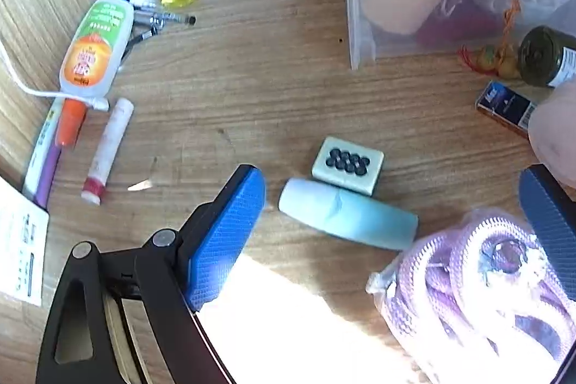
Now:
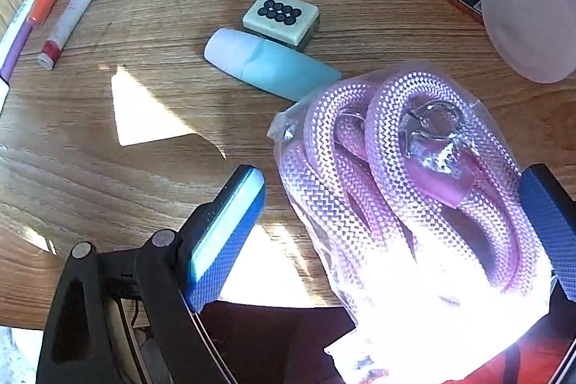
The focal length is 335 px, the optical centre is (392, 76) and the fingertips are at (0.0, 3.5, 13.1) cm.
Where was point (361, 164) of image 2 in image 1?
[449, 298]
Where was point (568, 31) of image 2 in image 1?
out of view
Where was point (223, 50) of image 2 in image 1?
[301, 203]
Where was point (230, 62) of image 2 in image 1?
[311, 216]
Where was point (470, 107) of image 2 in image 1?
[532, 239]
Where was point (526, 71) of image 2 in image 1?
[573, 183]
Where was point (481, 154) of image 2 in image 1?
[548, 276]
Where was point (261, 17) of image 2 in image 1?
[331, 169]
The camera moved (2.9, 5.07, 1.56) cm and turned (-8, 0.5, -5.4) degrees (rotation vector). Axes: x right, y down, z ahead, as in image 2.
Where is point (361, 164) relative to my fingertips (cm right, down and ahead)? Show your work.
Match in image 1: (449, 298)
Lens distortion: too large to triangulate
Depth ≈ 11.2 cm
Right of the camera = (x - centre x) · depth / focal length = (361 - 392) · 11.2 / 335 = -1.0 cm
Down from the camera = (y - centre y) · depth / focal length = (164 - 76) · 11.2 / 335 = 2.9 cm
Offset = (right, down, depth) - fingertips = (-1.0, 2.9, 11.2) - (0.0, 3.5, 13.1) = (-1.0, -0.6, -1.9) cm
Is that point where the fingertips would close? yes
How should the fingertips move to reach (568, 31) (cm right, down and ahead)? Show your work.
Match in image 1: out of view, so can't triangulate
Depth ≈ 13.2 cm
Right of the camera ≈ 7.7 cm
Down from the camera ≈ -2.0 cm
Offset = (right, down, depth) - fingertips = (7.7, -2.0, 13.2) - (0.0, 3.5, 13.1) = (7.7, -5.5, 0.1) cm
Is that point where the fingertips would close? no
